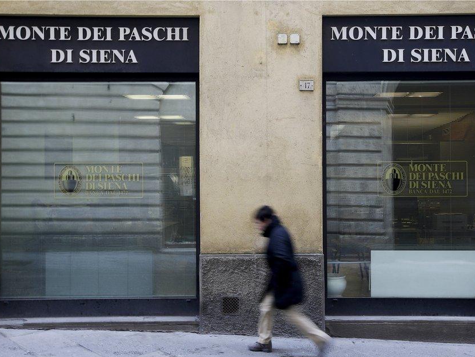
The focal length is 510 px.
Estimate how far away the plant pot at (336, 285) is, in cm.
746.1
